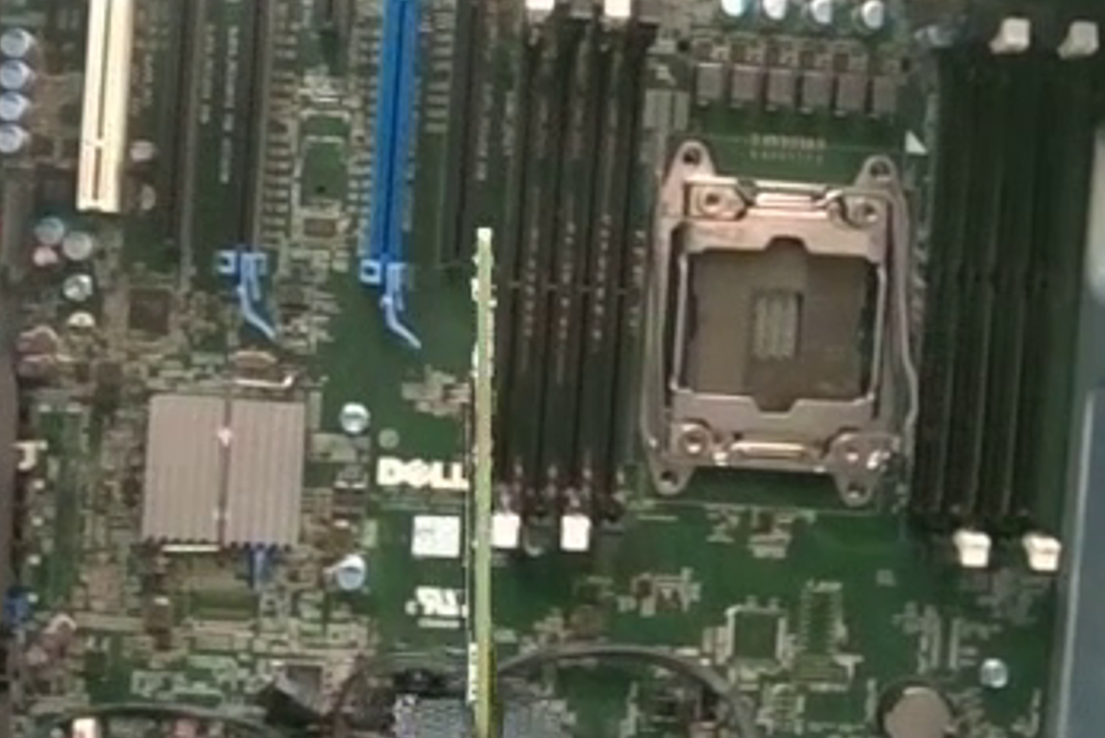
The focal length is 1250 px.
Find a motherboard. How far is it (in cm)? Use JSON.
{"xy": [755, 90], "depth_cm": 36.0}
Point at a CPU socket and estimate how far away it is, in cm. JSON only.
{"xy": [777, 356], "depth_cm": 36.6}
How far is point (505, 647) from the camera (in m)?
0.37
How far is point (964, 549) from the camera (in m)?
0.35
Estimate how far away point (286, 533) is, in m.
0.36
